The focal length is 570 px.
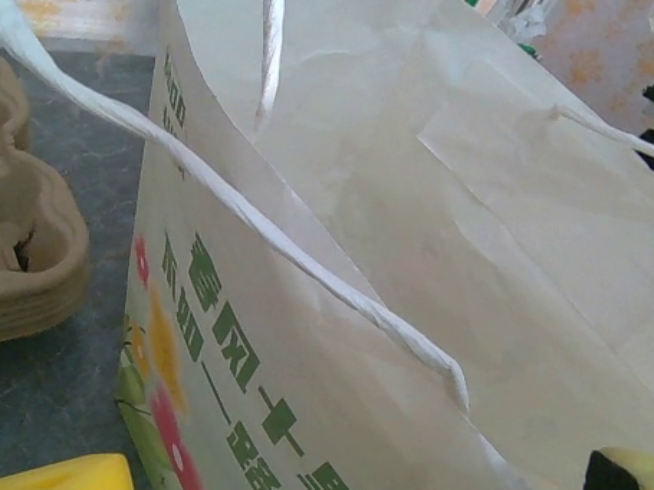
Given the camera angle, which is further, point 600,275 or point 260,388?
point 600,275

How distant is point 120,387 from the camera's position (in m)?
0.322

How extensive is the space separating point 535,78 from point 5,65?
33.6 cm

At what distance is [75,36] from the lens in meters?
0.570

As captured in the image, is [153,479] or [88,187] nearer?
[153,479]

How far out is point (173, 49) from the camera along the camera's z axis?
0.147 metres

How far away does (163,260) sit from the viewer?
0.618 feet

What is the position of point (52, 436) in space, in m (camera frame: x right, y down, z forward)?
(-0.152, 0.106, 0.311)

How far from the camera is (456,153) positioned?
0.780 ft

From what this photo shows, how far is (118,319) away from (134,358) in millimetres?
116

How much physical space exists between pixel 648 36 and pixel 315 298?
30.40 inches

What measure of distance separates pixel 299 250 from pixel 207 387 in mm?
90

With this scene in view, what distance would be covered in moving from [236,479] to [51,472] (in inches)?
4.05

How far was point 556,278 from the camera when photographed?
0.212 meters

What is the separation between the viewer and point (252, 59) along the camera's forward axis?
19.6 cm

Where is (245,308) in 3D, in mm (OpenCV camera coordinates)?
(-20, 16, 140)

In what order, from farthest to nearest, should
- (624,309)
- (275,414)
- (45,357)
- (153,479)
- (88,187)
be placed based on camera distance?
(88,187) → (45,357) → (153,479) → (624,309) → (275,414)

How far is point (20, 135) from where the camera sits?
0.352 meters

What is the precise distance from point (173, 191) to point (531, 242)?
0.449ft

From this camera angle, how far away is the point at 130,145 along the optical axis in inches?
19.33

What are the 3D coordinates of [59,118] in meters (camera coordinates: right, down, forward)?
(-0.223, -0.105, 0.484)

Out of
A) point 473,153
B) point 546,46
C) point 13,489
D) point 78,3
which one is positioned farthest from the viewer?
point 546,46
